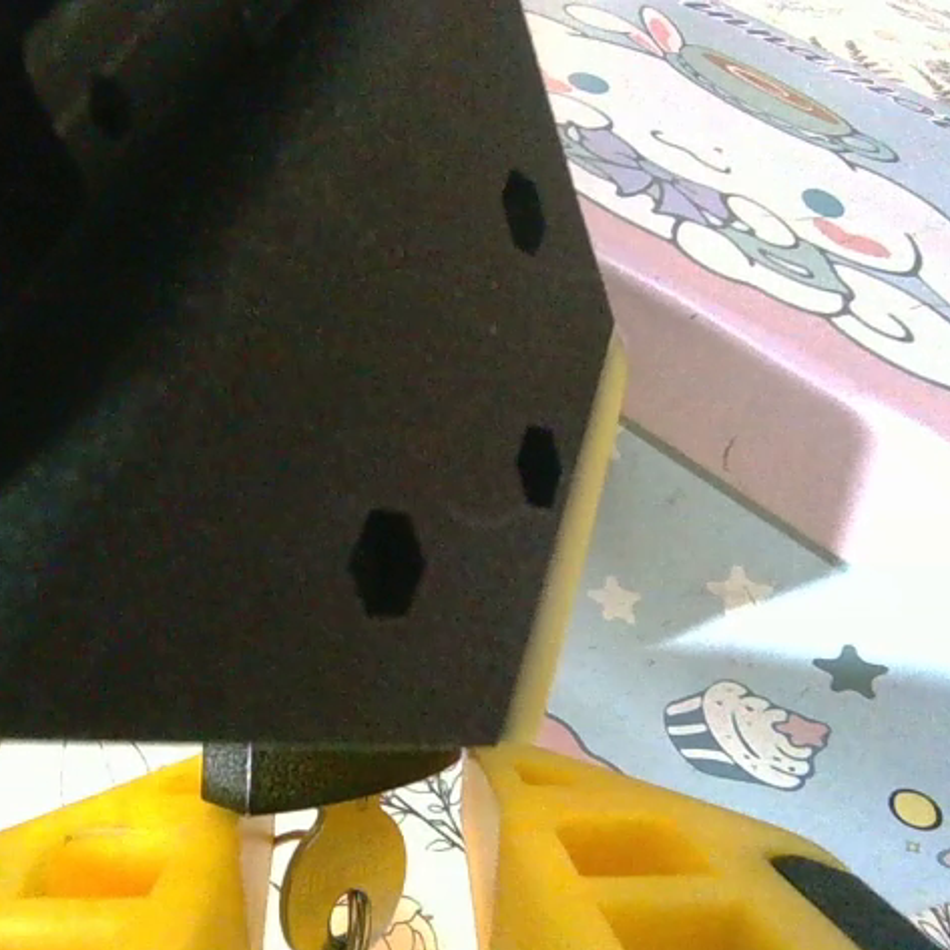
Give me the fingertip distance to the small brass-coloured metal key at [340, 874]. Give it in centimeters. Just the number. 1.4
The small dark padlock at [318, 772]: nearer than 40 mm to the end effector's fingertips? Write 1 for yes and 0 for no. 1
